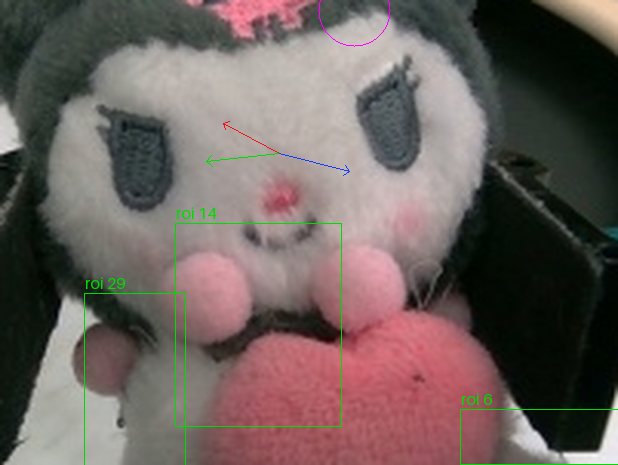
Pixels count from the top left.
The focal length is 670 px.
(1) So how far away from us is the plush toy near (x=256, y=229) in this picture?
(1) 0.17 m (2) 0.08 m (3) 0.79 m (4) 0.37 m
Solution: 2
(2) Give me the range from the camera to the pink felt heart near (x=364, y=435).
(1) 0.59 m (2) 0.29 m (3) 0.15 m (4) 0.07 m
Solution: 4
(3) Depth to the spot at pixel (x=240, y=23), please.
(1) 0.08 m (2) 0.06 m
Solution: 1
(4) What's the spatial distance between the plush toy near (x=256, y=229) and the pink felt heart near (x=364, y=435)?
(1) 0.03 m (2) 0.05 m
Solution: 1
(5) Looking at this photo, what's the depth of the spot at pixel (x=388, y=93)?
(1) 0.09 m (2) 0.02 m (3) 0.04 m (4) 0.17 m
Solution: 1
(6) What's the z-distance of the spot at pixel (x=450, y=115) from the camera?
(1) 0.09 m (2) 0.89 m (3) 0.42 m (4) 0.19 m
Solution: 1
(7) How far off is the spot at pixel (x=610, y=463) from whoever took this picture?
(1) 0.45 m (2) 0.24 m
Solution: 2
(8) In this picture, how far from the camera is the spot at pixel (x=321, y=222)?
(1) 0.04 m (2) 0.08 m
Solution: 2
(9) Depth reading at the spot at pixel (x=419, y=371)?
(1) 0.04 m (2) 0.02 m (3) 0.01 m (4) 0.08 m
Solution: 4
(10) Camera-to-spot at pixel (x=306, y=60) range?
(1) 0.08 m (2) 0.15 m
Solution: 1
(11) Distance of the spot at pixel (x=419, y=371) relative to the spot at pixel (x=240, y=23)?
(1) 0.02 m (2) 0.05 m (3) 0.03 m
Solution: 2
